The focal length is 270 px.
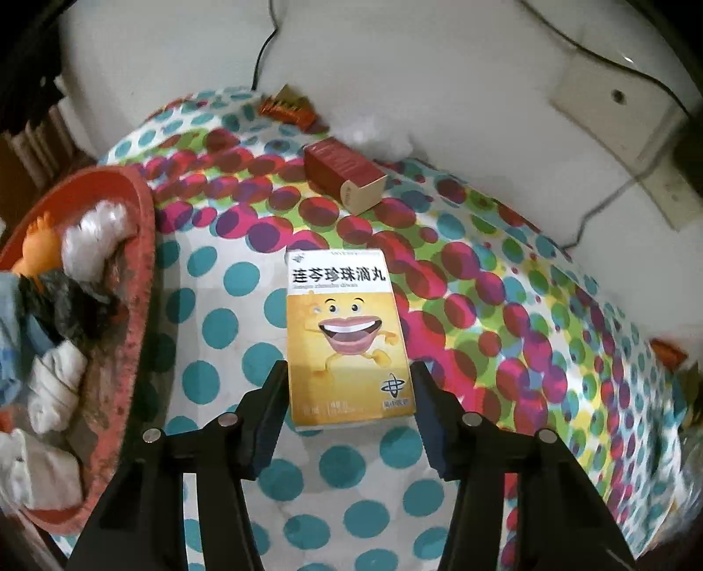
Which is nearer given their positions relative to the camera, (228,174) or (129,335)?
(129,335)

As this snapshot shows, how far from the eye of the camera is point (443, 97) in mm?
167

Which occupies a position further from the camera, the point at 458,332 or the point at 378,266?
the point at 458,332

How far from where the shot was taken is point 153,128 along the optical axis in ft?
0.652

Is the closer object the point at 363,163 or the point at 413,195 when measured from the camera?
the point at 363,163

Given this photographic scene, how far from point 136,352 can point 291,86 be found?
0.286 m

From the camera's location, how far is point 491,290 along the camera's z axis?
0.578 feet

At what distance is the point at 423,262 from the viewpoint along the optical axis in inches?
7.05

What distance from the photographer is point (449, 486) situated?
11.9cm

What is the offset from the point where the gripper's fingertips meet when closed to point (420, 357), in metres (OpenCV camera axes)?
(0.041, 0.000, 0.020)

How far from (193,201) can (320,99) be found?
16.6 centimetres

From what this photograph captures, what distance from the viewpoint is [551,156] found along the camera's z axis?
151 mm

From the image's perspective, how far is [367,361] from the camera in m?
0.111

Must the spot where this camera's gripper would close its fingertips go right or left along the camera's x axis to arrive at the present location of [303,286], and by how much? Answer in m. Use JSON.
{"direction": "left", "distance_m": 0.021}

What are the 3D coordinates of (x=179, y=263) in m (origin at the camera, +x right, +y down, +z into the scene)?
(-0.119, -0.024, 0.160)

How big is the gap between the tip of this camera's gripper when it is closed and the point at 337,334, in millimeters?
25

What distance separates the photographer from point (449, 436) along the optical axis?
0.068 m

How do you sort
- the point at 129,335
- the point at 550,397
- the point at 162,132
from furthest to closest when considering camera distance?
the point at 162,132
the point at 550,397
the point at 129,335

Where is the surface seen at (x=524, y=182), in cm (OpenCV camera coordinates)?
(15.3, -10.1, 18.6)

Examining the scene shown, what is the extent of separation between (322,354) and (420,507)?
4.17 inches

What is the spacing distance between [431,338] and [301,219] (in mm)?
118

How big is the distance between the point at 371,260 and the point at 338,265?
0.019 metres

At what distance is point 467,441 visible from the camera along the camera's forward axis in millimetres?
67

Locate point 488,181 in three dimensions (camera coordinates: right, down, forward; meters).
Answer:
(0.127, -0.106, 0.209)

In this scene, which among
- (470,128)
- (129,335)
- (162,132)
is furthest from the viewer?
(162,132)

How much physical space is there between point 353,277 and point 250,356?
0.236 feet

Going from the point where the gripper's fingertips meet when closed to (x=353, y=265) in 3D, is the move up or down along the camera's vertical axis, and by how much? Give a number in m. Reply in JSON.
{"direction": "up", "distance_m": 0.051}
